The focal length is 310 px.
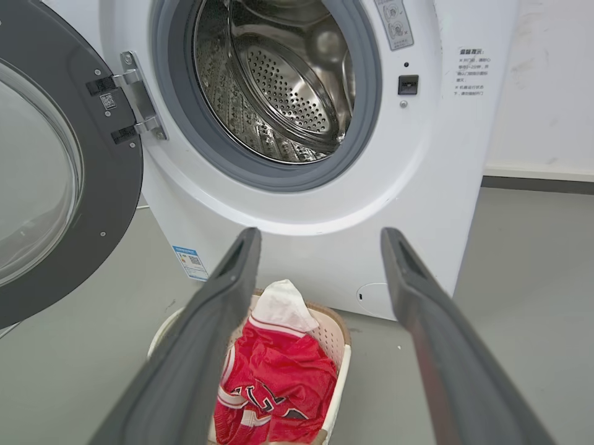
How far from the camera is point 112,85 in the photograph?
46.5 cm

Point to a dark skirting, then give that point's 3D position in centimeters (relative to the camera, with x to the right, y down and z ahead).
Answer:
(589, 186), at (88.2, -10.9, 84.9)

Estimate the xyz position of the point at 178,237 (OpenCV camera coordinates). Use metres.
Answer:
(-0.267, 0.032, 0.703)

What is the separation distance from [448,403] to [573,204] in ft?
3.651

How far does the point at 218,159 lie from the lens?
541 millimetres

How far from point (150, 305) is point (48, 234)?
40.8 cm

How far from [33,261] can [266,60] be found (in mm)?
649

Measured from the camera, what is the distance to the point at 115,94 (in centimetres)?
46.9

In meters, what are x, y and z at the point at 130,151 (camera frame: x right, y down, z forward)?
(-0.270, -0.116, 0.507)

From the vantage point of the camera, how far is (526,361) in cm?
53.8

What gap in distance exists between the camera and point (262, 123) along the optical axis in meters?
0.827

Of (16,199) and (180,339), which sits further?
(16,199)

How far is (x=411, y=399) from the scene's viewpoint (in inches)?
20.74

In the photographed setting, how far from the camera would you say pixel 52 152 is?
423mm

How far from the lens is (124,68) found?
48.7 centimetres

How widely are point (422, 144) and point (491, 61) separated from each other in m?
0.116

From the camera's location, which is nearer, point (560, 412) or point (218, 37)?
point (560, 412)

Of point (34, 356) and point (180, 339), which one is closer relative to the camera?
point (180, 339)
